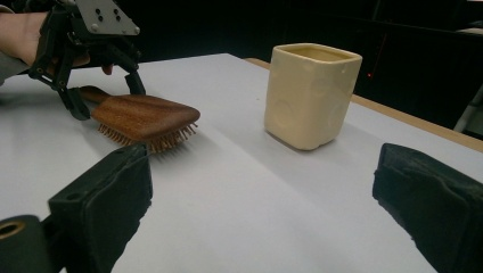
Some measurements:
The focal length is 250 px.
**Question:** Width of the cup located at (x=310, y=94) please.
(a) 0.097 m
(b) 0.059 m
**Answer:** a

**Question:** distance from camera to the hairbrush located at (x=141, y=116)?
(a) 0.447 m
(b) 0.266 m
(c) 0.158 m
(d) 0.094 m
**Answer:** b

